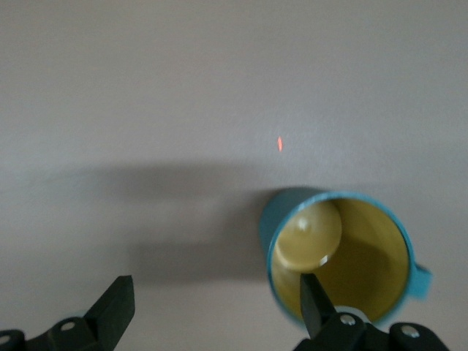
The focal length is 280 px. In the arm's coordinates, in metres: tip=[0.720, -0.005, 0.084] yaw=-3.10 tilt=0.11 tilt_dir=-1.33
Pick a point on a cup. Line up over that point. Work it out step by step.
Cup: pixel (341, 237)
Going straight down, the gripper lands at: (225, 242)
Error right in the image ~ 0.103 m
Error up in the image ~ 0.005 m
Image right, in the arm's axes = (cos(yaw), sin(yaw)) = (cos(-3.10), sin(-3.10)) = (-0.999, -0.042)
Image up, in the arm's axes = (-sin(yaw), cos(yaw)) = (0.042, -0.999)
Move = error right * image right + error up * image up = 0.103 * (-0.999, -0.042) + 0.005 * (0.042, -0.999) = (-0.103, -0.009) m
New position = tip + move = (0.720, -0.005) + (-0.103, -0.009) = (0.617, -0.014) m
Distance to move = sqrt((-0.103)**2 + (-0.009)**2) = 0.103 m
Already lined up (within 0.02 m)? 0.103 >= 0.02, so no
